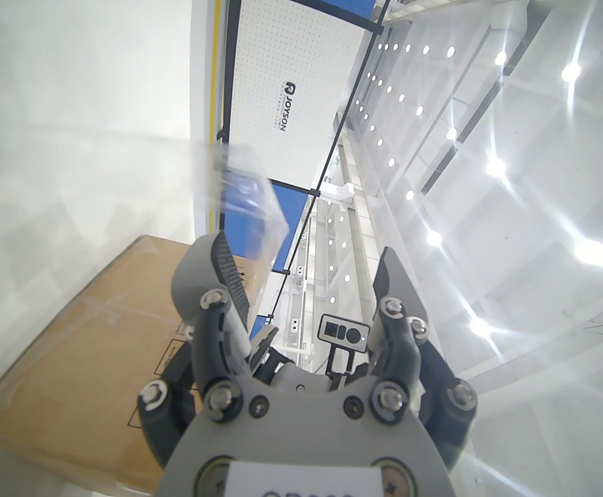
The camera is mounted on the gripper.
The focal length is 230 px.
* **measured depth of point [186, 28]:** 26.2 centimetres
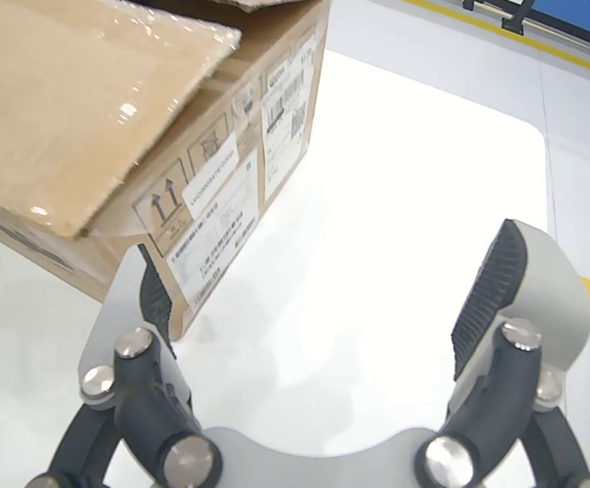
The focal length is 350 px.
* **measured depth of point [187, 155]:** 18.1 centimetres
